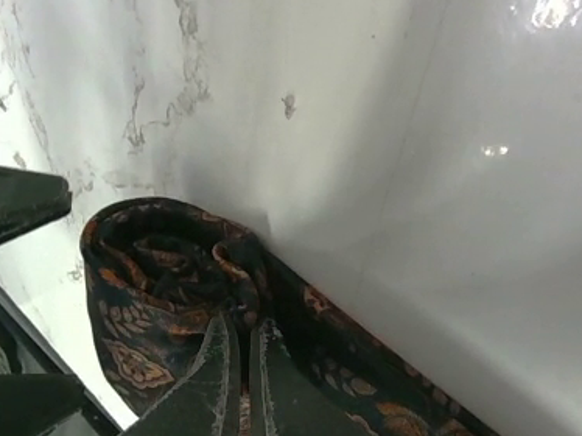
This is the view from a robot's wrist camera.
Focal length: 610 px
1. Which one's further back, the spot at (518,196) or the spot at (159,248)?
spot at (159,248)
2. Which one's further back, the spot at (21,295) or the spot at (274,108)?
spot at (21,295)
3. Which one's further back, the spot at (484,341) or the spot at (458,36)?
spot at (484,341)
4. What's the depth to the spot at (560,354) in centimetres? No need to be exact.
11
